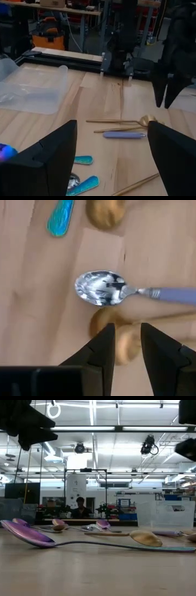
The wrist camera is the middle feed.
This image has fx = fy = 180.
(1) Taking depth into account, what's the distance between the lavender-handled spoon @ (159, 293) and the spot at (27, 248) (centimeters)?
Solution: 13.4
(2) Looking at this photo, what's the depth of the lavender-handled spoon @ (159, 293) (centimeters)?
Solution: 17.1
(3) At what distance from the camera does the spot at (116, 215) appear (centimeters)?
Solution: 16.5
